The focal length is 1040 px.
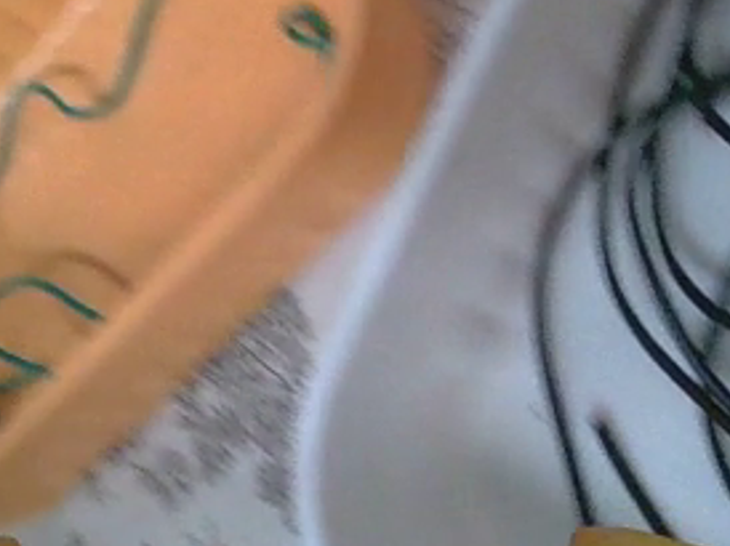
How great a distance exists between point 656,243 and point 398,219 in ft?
0.24

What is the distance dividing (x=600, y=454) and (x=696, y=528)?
0.084 ft

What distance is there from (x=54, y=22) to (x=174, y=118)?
67mm

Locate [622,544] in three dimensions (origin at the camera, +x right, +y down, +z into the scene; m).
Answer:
(0.021, 0.022, 0.088)

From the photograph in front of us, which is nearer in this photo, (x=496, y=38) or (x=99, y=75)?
(x=496, y=38)

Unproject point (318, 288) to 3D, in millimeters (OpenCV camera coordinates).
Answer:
(-14, 4, 297)

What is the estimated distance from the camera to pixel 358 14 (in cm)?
22.6

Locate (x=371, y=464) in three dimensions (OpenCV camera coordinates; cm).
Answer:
(0.1, 4.0, 22.6)

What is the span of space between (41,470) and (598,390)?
151mm

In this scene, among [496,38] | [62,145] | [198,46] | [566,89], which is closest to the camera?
[496,38]

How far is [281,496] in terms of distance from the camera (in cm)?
29.3

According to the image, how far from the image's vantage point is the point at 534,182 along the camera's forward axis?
9.54 inches

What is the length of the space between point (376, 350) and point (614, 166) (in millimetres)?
78

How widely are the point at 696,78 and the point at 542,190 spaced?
4.3 centimetres

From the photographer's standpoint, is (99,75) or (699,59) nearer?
(699,59)

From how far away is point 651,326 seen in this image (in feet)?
0.81

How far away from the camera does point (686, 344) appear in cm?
22.7

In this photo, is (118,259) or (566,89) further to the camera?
(118,259)

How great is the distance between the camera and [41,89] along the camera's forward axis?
359mm

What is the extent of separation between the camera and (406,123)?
0.26 meters

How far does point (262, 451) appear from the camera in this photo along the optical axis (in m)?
0.30

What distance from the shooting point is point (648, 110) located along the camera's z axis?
245 mm

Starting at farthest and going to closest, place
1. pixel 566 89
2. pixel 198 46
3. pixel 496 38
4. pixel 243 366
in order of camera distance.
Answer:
pixel 198 46, pixel 243 366, pixel 566 89, pixel 496 38
